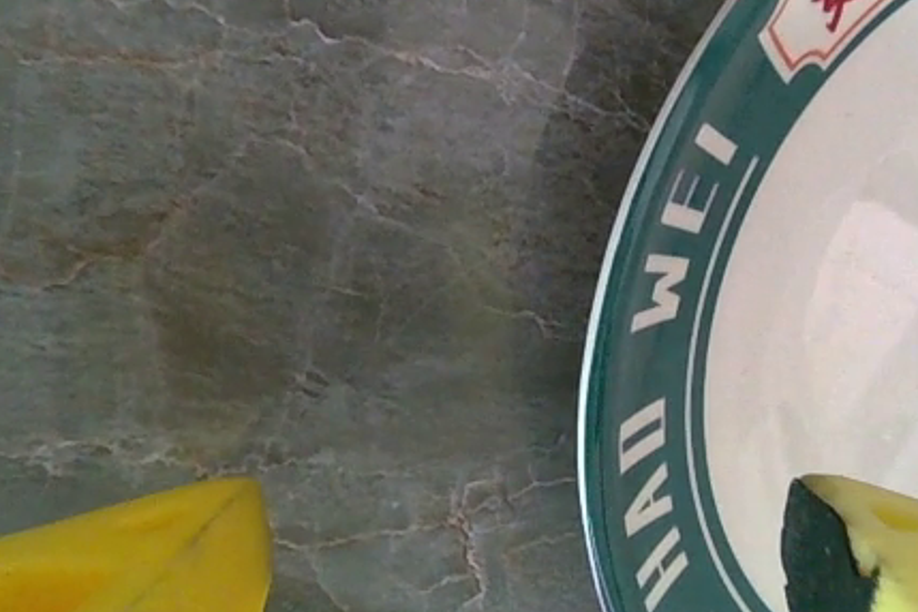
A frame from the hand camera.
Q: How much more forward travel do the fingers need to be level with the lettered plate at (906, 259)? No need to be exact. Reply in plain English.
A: Looking down the gripper's axis, the fingertips are behind the lettered plate at (906, 259) by 0.05 m.
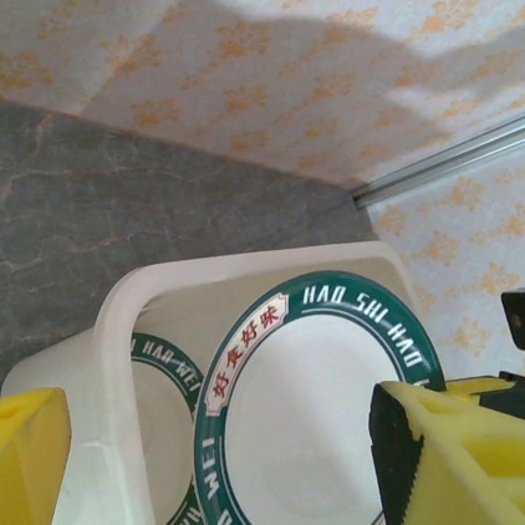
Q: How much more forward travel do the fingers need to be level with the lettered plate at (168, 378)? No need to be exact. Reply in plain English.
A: Looking down the gripper's axis, the fingertips are behind the lettered plate at (168, 378) by 0.25 m.
